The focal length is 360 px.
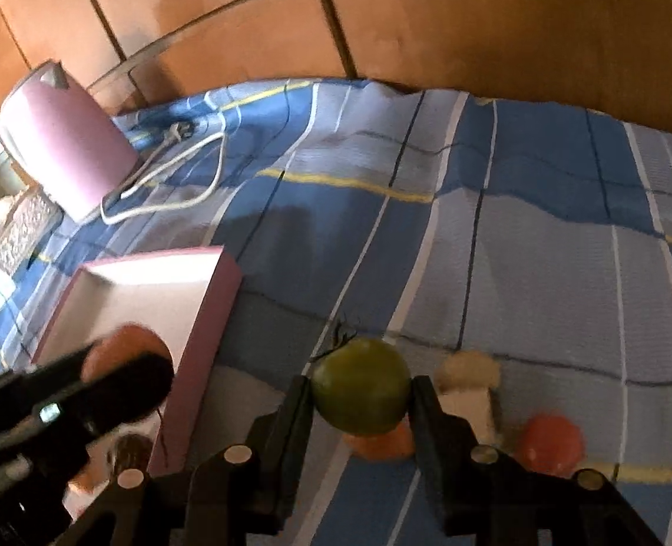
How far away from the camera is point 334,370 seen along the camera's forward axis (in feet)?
0.36

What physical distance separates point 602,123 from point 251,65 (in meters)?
0.40

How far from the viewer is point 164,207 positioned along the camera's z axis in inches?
13.43

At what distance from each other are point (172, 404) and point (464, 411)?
14.5 cm

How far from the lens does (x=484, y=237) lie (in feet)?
0.64

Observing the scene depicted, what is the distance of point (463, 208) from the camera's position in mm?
212

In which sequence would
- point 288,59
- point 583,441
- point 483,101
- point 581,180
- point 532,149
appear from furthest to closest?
point 288,59
point 483,101
point 532,149
point 581,180
point 583,441

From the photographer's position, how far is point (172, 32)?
38.6cm

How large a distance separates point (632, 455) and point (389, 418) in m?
0.12

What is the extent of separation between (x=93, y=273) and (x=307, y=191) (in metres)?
0.22

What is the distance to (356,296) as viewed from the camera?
0.714ft

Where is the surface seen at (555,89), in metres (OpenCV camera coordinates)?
(0.213, -0.186, 0.277)

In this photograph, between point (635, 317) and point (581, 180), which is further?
point (581, 180)

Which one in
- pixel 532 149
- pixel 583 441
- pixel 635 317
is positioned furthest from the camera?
pixel 532 149

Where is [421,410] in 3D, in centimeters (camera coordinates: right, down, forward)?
(2.4, 3.9, 9.6)

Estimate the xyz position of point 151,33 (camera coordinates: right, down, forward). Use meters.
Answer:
(-0.277, -0.353, 0.394)

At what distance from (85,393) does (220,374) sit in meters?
0.12

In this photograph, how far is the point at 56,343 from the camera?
0.25 metres

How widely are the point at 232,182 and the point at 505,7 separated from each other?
0.31m

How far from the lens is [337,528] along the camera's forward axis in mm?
134

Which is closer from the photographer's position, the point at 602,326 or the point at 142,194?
the point at 602,326

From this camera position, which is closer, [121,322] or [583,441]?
[583,441]

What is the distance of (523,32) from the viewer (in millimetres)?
249
